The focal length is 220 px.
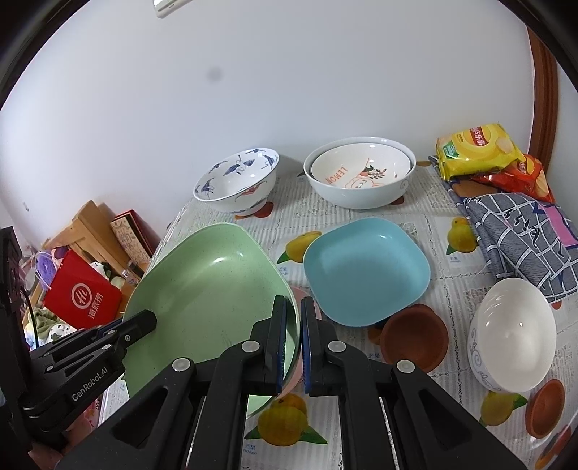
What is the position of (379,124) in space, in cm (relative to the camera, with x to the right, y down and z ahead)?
(17.6, -25.2, 38.4)

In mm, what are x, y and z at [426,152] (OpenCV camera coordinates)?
(297, -210, 400)

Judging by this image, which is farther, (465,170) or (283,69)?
(283,69)

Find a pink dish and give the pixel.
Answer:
[294, 377]

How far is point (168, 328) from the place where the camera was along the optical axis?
16.1 cm

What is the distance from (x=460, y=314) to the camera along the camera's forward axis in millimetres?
200

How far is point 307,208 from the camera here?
39.5 centimetres

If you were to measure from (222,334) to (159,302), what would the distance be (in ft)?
0.243

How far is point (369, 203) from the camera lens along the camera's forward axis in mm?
314

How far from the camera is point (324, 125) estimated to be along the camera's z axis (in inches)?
16.03

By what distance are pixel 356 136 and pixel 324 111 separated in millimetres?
85

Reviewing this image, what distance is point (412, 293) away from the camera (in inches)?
8.83

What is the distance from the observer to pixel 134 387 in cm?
11.3

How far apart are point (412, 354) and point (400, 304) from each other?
0.059 metres

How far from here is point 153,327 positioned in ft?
0.503

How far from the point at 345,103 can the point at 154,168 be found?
1.732 feet

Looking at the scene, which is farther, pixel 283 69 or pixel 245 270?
pixel 283 69

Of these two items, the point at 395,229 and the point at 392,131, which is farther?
the point at 392,131
